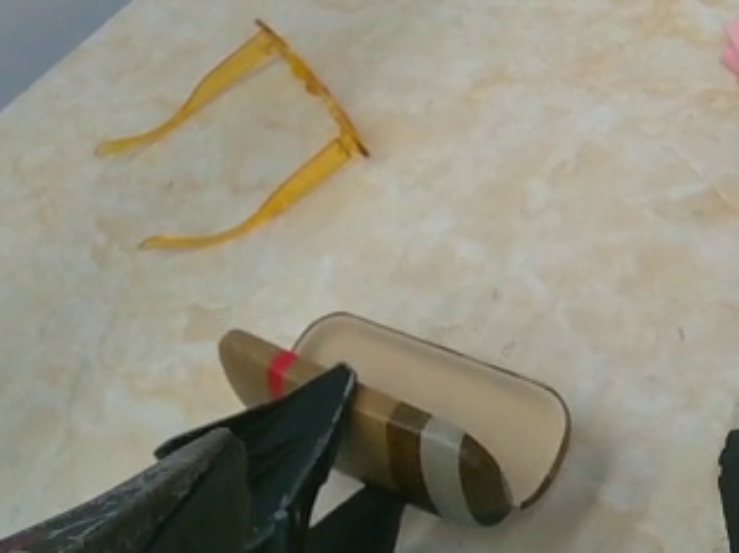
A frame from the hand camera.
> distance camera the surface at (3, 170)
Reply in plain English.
It's 28.8 inches away.
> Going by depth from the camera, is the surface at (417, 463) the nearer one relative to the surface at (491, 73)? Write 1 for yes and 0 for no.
1
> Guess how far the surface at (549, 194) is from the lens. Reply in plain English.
Depth: 21.3 inches.
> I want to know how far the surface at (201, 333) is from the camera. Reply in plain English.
Roughly 22.1 inches from the viewpoint.
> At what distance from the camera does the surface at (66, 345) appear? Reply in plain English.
23.2 inches, roughly.
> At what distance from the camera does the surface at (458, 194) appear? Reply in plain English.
22.2 inches.
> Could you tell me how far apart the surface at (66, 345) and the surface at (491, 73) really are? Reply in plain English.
Close to 12.8 inches.
